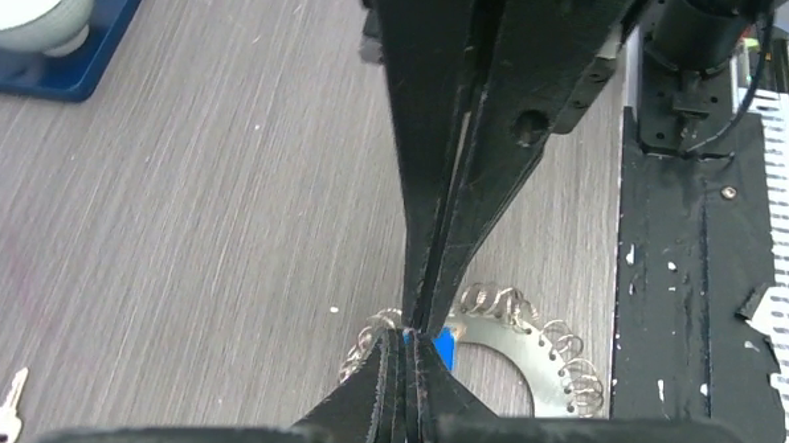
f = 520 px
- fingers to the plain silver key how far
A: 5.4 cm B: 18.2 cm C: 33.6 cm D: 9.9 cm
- C
